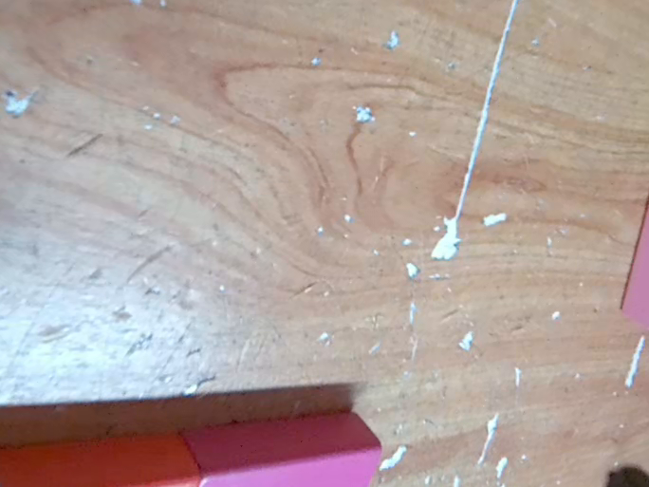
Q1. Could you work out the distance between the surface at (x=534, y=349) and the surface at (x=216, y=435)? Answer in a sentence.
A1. In the real scene, the surface at (x=534, y=349) and the surface at (x=216, y=435) are separated by 13.9 centimeters, point to point.

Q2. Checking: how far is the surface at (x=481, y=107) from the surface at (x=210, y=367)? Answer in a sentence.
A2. A string stretched from the surface at (x=481, y=107) to the surface at (x=210, y=367) would measure 9.9 centimeters.

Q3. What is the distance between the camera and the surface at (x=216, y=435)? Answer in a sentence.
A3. Along the camera's viewing axis, the surface at (x=216, y=435) is 16.9 centimeters out.

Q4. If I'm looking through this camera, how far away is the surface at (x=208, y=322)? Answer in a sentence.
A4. Measured from the camera, the surface at (x=208, y=322) is 15.6 centimeters away.

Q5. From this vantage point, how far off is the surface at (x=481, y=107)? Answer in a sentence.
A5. The camera is separated from the surface at (x=481, y=107) by 18.0 centimeters.

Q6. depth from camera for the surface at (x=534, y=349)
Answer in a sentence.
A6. The camera sees the surface at (x=534, y=349) at a depth of 25.7 centimeters.

